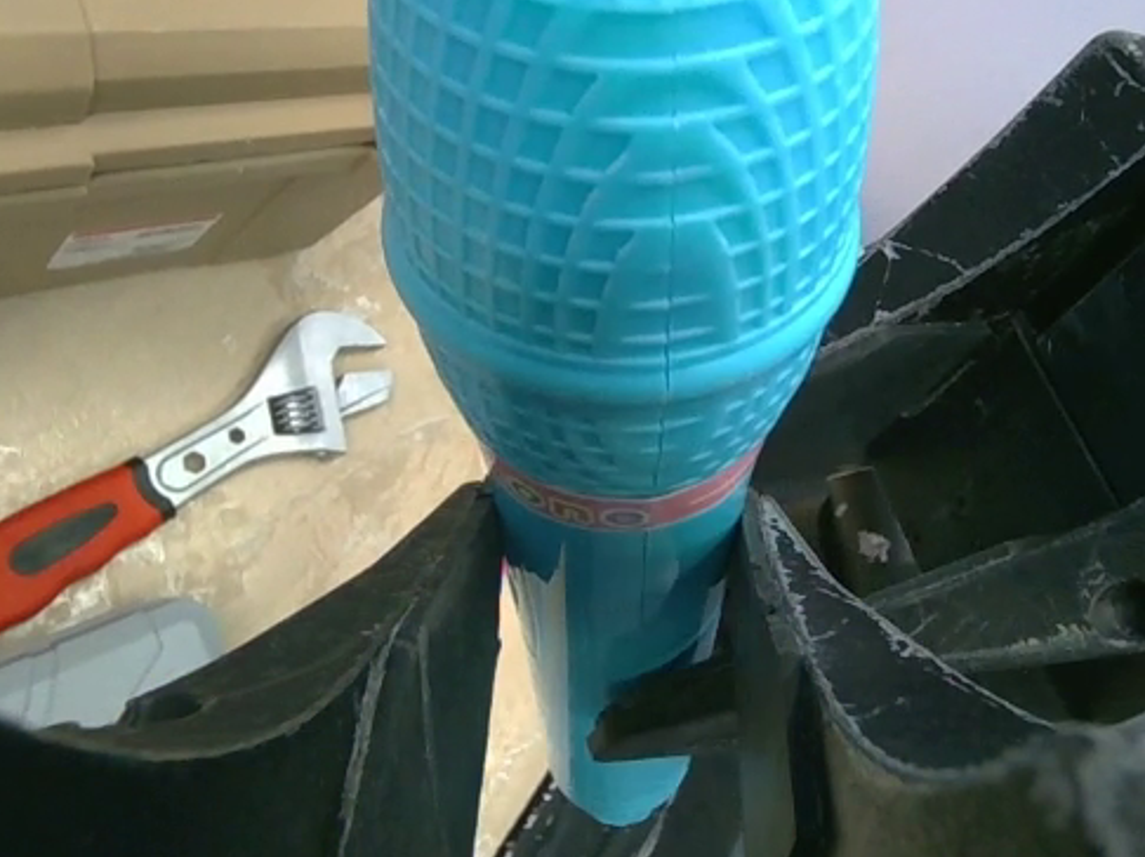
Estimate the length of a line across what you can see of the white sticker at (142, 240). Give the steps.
True size: about 5.4 cm
Endpoints: (55, 253), (205, 232)
Size in the image = sqrt((205 - 55)^2 + (253 - 232)^2) = 151 px
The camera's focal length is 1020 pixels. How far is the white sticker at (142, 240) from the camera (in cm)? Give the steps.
Depth = focal length * true size / size in the image = 1020 * 5.4 / 151 = 36.5 cm
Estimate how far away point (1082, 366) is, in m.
0.162
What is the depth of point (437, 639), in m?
0.095
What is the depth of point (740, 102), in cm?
7.2
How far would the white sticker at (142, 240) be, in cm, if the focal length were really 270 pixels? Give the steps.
Depth = focal length * true size / size in the image = 270 * 5.4 / 151 = 9.7 cm
